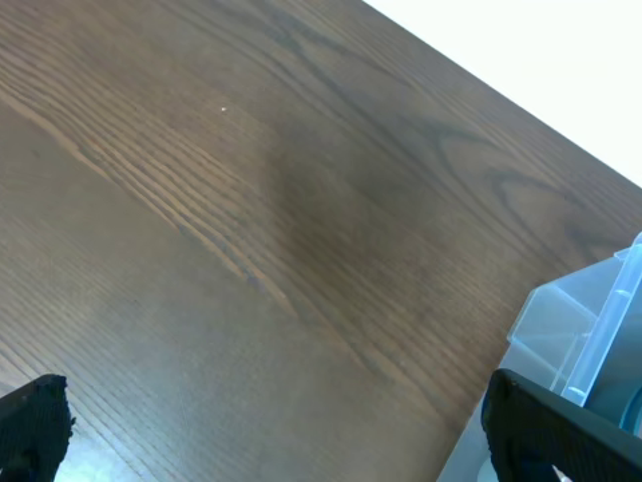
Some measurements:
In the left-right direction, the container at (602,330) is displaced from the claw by 0.226 m to the right.
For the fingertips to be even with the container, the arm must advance 0.163 m.
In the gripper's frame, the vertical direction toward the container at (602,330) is down.
